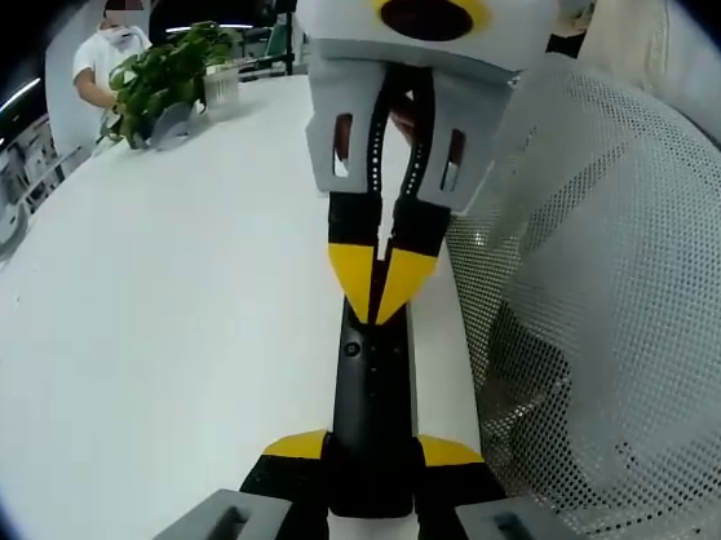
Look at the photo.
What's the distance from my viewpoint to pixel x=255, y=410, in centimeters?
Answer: 12.6 cm
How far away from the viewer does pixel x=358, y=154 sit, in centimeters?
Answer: 10.7 cm
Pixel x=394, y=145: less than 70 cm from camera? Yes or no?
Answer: yes
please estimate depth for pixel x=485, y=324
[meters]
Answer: 0.182 m
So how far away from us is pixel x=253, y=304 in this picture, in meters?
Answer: 0.173 m
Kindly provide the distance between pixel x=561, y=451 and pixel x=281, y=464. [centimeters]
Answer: 14.4 cm
